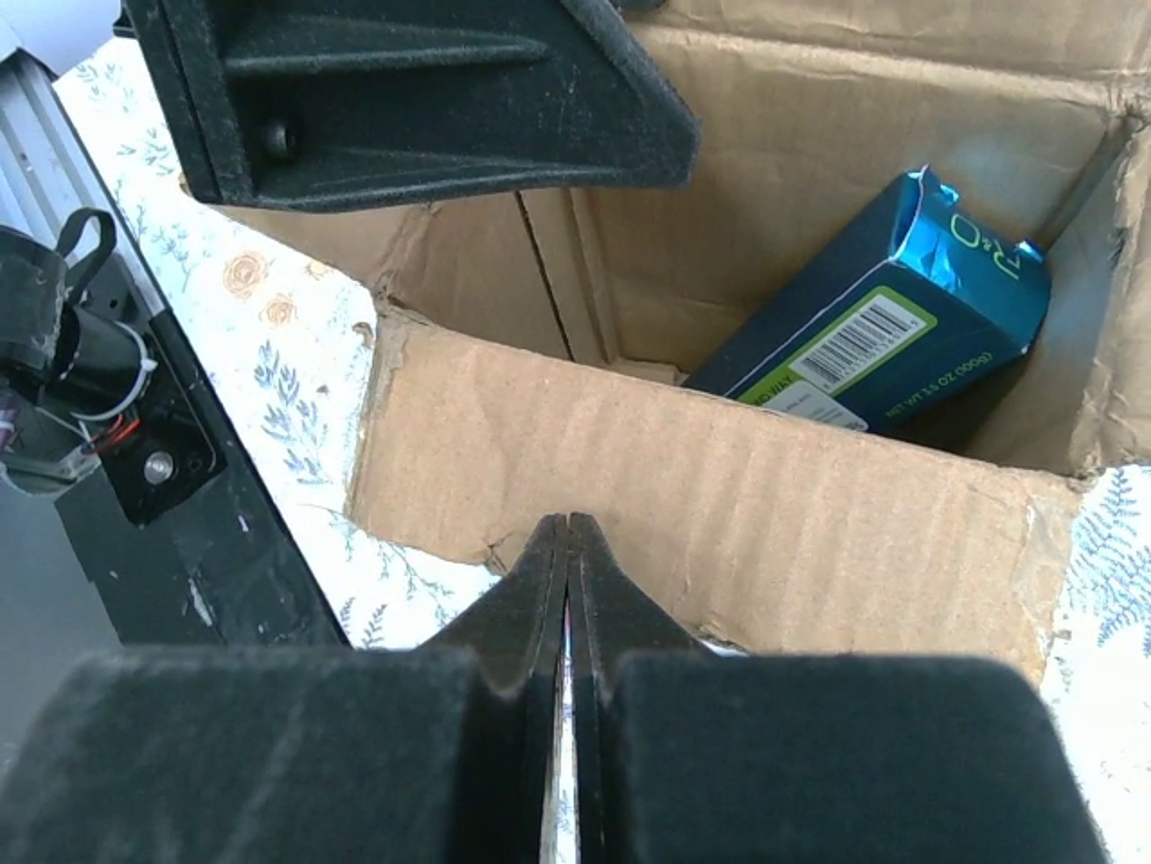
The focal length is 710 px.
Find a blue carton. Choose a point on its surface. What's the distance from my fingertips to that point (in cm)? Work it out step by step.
Where the fingertips would meet: pixel (569, 531), depth ≈ 14.9 cm
Blue carton: pixel (918, 301), depth ≈ 19.4 cm
Forward = object depth - fingertip depth = 19.4 - 14.9 = 4.5 cm
Right of the fingertips ≈ 9.6 cm
Down from the fingertips ≈ -5.7 cm
Straight-line distance = sqrt(forward^2 + right^2 + down^2) = sqrt(4.5^2 + 9.6^2 + (-5.7)^2) = 12.0 cm
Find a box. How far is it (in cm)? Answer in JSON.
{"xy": [781, 531], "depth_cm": 14.2}
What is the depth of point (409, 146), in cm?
12.3
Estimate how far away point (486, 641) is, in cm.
8.3
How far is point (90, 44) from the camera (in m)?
0.56
